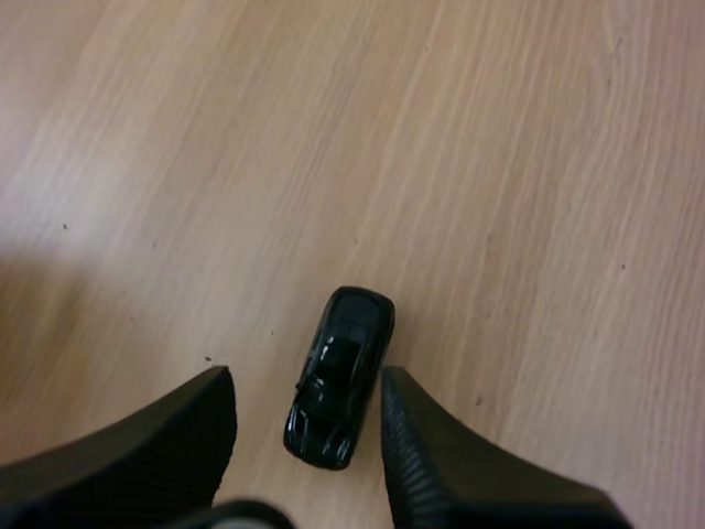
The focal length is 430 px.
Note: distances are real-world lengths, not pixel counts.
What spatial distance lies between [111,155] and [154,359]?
0.362 ft

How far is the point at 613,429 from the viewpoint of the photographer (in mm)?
157

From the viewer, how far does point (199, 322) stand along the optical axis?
0.189 metres

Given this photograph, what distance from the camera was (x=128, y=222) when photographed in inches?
8.17

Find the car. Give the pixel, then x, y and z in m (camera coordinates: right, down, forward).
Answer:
(343, 369), at (-0.004, 0.036, 0.153)

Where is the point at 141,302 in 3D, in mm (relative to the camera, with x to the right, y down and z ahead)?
(-98, 16, 195)

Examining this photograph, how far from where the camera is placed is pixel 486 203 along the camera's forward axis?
18.5 cm

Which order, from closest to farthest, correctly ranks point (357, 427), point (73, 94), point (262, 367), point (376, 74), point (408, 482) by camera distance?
point (408, 482) < point (357, 427) < point (262, 367) < point (376, 74) < point (73, 94)

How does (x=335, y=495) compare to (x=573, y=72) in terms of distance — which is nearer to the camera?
(x=335, y=495)

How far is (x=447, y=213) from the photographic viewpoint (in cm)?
18.6

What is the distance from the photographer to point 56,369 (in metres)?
0.193

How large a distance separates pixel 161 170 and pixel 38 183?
70mm

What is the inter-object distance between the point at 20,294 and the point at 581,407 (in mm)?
255

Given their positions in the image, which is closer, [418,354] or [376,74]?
[418,354]

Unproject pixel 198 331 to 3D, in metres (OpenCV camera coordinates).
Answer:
(-0.069, 0.028, 0.188)

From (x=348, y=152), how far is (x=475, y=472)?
0.164 metres

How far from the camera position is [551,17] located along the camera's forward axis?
0.669 ft

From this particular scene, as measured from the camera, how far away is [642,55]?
19.2cm
